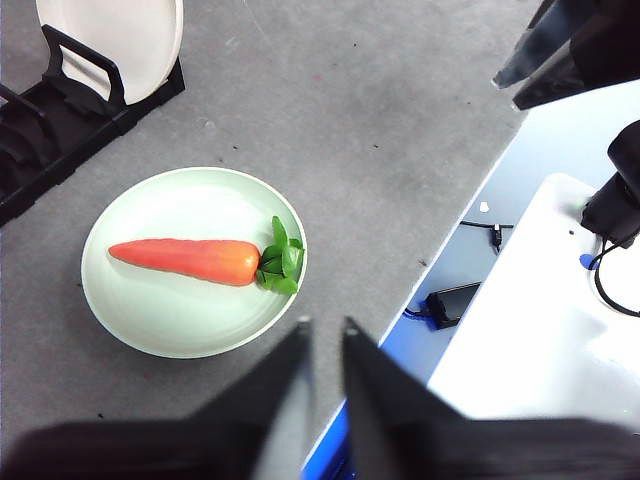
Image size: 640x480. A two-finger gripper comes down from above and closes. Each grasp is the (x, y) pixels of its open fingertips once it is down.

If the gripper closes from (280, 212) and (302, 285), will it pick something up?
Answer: No

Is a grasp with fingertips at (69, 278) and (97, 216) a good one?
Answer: No

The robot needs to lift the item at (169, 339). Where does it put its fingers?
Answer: [[195, 227], [210, 307]]

